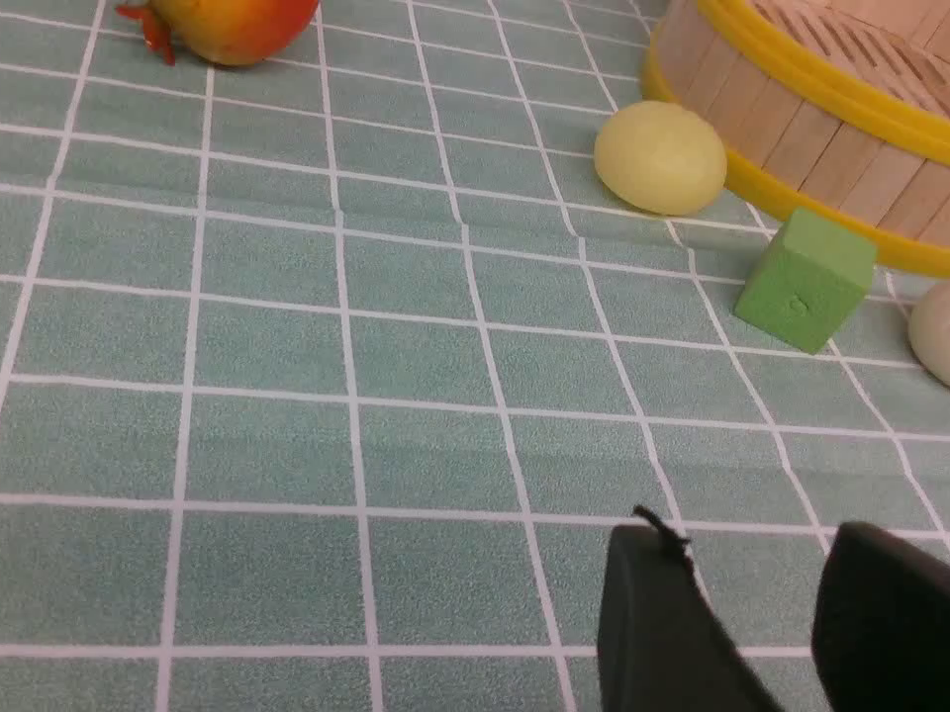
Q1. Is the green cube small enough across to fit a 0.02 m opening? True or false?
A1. false

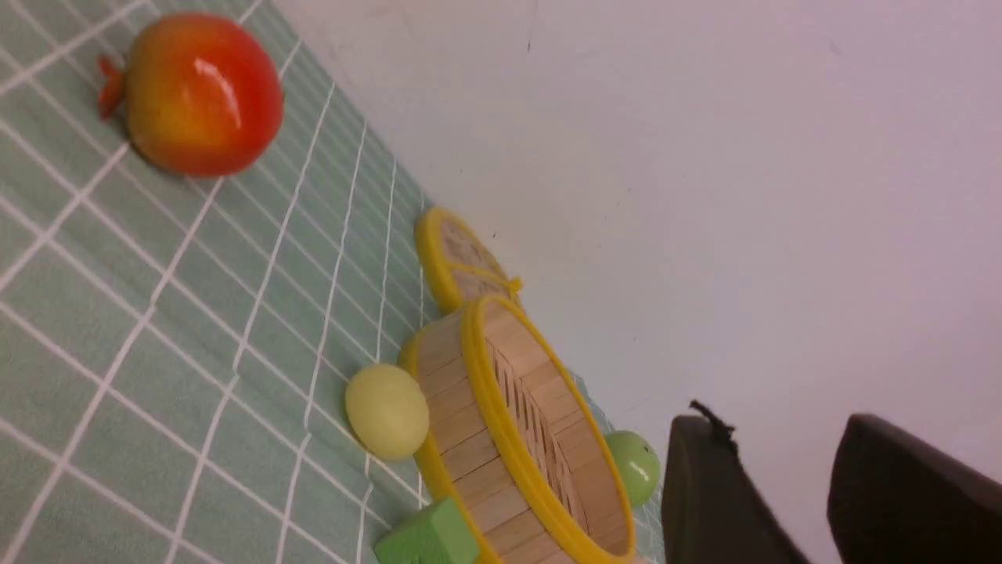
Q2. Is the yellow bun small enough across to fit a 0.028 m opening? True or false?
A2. false

